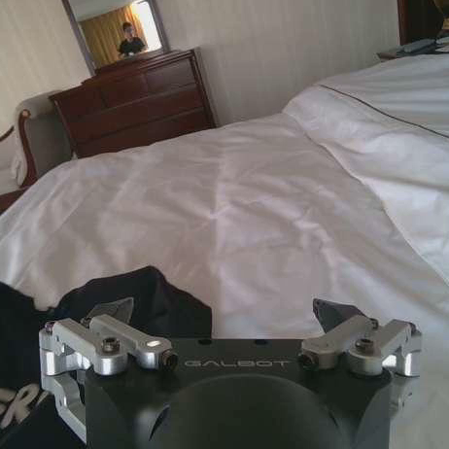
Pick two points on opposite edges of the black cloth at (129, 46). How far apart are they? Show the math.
True size ≈ 20.8 cm
Opposite edges: (118, 49), (143, 43)
Size in pixels = √((143 − 118)² + (49 − 43)²) = 26 px
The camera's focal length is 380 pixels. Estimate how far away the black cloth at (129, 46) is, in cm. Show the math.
Distance from the camera = focal length × true size / size in pixels = 380 × 20.8 / 26 = 304.0 cm
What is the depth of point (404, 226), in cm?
51.7
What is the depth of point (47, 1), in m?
2.99
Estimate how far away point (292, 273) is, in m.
0.51
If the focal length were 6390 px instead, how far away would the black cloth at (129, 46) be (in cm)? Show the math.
Distance from the camera = focal length × true size / size in pixels = 6390 × 20.8 / 26 = 5112.0 cm
